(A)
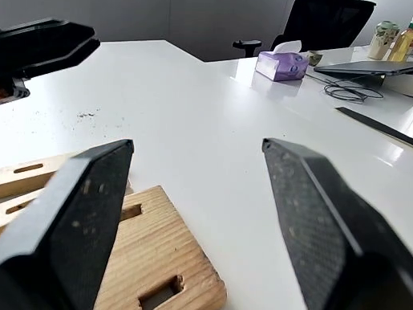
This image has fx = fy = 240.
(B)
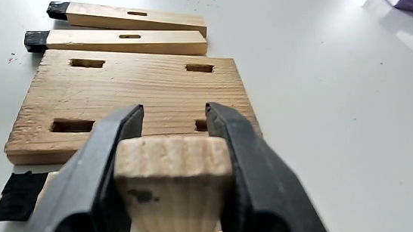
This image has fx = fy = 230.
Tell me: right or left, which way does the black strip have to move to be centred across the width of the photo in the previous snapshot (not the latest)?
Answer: left
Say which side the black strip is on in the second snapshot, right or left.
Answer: left
